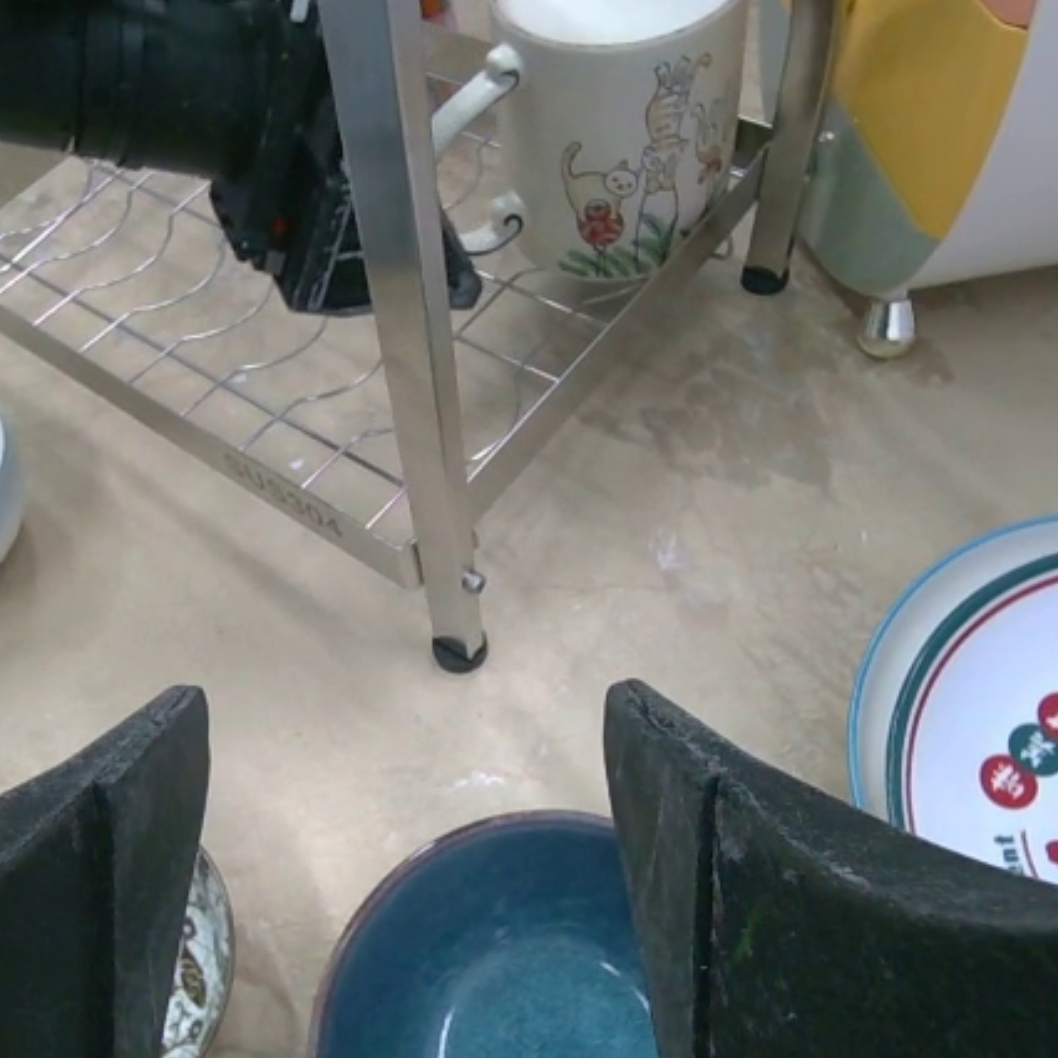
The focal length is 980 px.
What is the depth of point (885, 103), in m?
0.374
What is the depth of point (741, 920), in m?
0.091
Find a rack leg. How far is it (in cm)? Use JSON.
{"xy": [368, 90], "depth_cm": 20.1}
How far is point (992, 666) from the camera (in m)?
0.335
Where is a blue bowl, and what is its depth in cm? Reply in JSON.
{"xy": [483, 1049], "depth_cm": 32.6}
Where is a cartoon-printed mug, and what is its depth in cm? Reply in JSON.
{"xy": [617, 85], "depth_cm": 36.3}
